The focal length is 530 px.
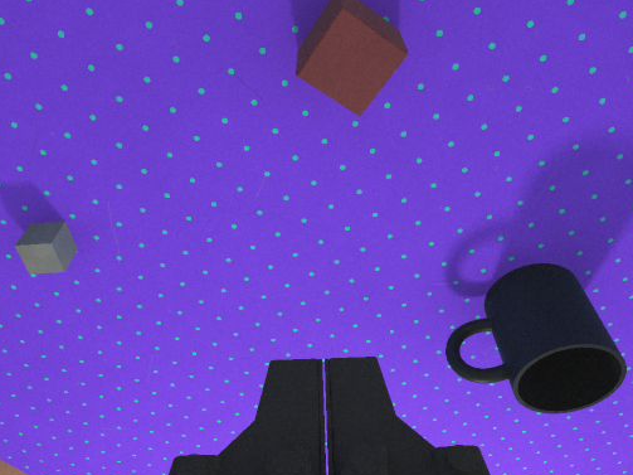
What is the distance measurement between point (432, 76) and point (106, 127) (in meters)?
0.19

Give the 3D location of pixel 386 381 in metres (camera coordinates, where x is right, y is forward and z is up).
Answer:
(0.061, 0.461, -0.124)

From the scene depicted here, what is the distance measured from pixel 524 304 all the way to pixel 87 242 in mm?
301

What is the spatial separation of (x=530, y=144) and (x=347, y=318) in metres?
0.18

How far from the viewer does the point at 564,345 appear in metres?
0.32

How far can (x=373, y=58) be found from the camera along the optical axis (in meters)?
0.25

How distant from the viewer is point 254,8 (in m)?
0.28

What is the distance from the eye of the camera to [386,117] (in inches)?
12.32

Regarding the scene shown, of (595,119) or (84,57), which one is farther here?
(595,119)

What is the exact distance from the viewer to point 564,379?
37.8 centimetres

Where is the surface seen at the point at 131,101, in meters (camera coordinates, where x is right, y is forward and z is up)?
(-0.106, 0.307, 0.078)

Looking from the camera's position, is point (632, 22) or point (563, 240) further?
point (563, 240)

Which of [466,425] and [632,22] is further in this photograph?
[466,425]

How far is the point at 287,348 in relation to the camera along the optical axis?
0.43 m

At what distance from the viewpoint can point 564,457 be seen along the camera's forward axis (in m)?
0.54

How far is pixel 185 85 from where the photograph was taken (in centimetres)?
30.1

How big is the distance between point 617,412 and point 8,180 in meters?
0.53
